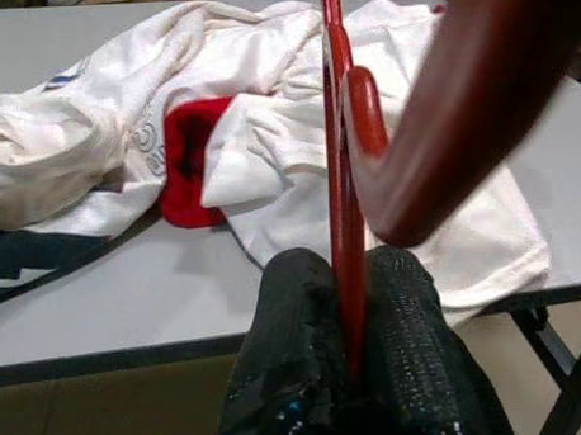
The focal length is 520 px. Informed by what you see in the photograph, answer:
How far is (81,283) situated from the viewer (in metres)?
0.30

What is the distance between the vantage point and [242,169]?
29.6 cm

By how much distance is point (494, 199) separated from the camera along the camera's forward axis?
0.30 metres

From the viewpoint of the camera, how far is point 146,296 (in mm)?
289

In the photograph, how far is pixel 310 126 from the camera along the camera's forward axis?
298 mm

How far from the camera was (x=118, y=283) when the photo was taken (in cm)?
29.7

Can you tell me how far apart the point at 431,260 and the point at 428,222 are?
22.8cm

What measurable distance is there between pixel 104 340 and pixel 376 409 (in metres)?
0.23

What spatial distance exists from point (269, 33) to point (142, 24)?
0.373ft

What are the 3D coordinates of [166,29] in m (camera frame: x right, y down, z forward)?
(-0.106, -0.161, 0.445)

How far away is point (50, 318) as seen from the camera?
27.6 cm

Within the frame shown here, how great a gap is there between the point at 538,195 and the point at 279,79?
0.688 feet

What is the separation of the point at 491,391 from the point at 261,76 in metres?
0.35

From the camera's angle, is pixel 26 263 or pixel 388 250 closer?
pixel 388 250

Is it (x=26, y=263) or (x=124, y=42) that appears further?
(x=124, y=42)

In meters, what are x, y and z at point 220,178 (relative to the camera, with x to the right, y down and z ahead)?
(-0.041, -0.022, 0.298)

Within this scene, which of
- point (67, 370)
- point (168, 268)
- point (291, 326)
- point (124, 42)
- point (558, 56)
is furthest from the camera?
point (124, 42)

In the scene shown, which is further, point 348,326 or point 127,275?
point 127,275

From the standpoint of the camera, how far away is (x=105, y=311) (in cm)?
28.0

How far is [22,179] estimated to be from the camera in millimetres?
287

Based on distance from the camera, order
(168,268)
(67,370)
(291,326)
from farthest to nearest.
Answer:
(168,268), (67,370), (291,326)

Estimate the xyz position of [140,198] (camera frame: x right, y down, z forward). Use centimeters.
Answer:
(-9.3, -1.2, 32.3)

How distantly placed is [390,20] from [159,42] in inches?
8.18
